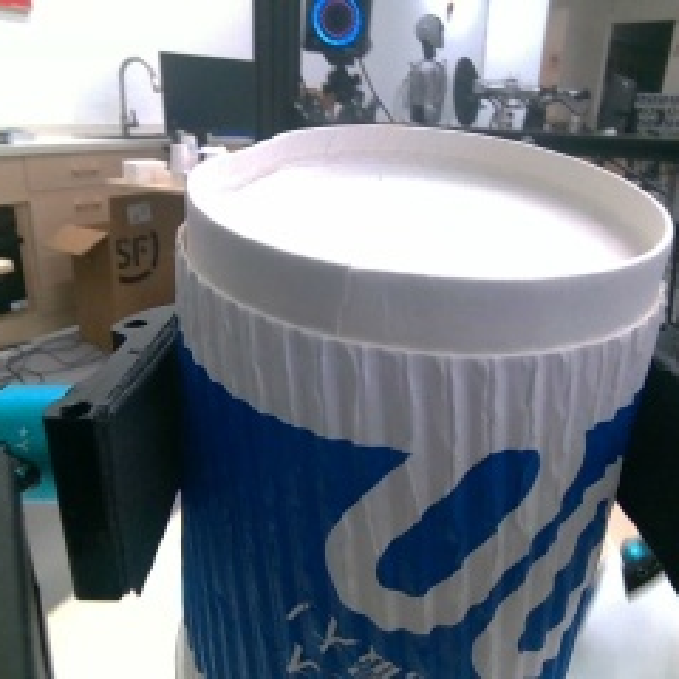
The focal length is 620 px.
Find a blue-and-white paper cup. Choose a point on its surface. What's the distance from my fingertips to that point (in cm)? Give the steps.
Where the fingertips would meet: pixel (388, 373), depth ≈ 11.2 cm
Blue-and-white paper cup: pixel (454, 451), depth ≈ 6.4 cm
Forward = object depth - fingertip depth = 6.4 - 11.2 = -4.8 cm
Right of the fingertips ≈ 0.2 cm
Down from the fingertips ≈ 0.5 cm
Straight-line distance = √(forward² + right² + down²) = √((-4.8)² + 0.2² + 0.5²) = 4.8 cm
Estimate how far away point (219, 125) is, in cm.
289.3
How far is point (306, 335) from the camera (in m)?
0.063
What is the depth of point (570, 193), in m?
0.093
